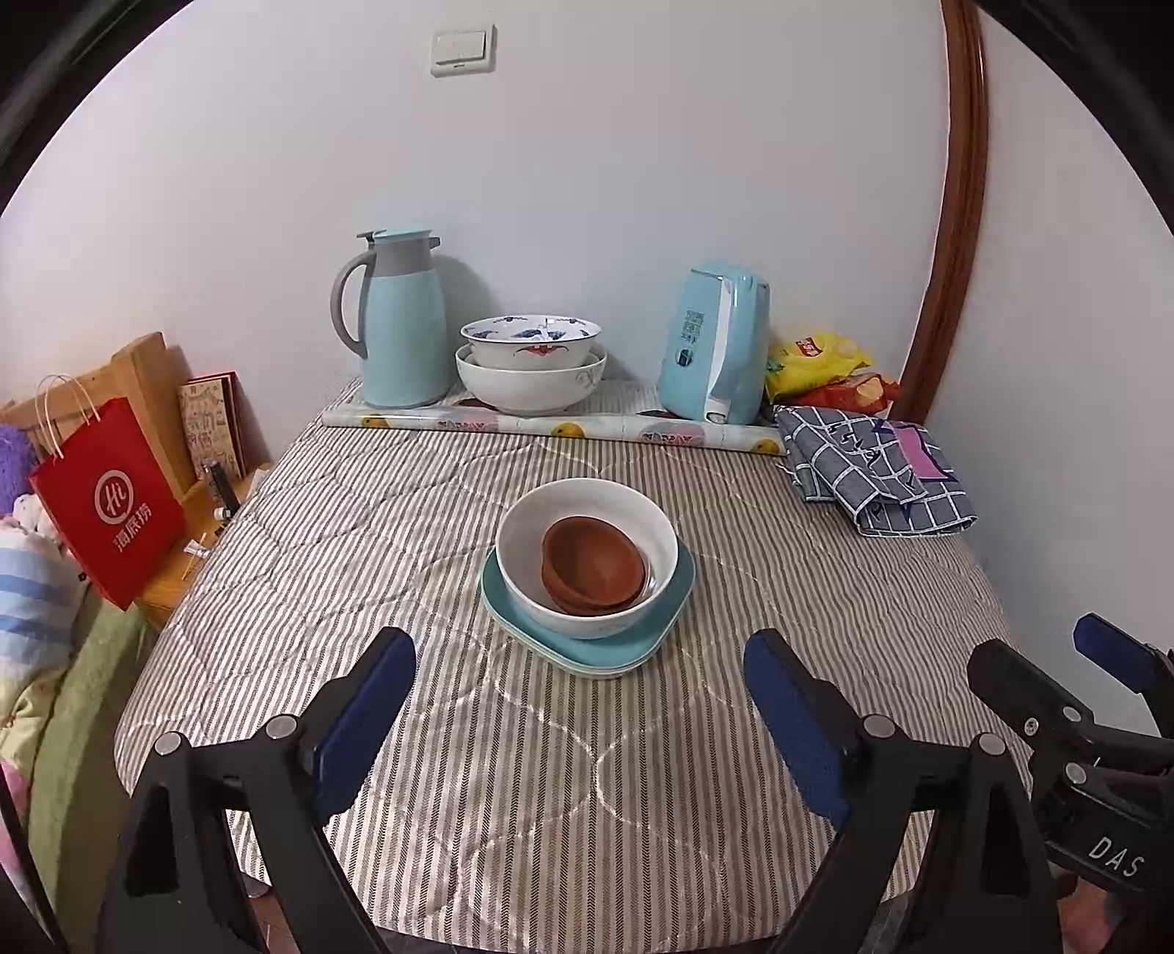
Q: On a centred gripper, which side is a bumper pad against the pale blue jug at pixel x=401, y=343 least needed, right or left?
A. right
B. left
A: A
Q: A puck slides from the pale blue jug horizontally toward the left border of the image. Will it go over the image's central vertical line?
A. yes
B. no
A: B
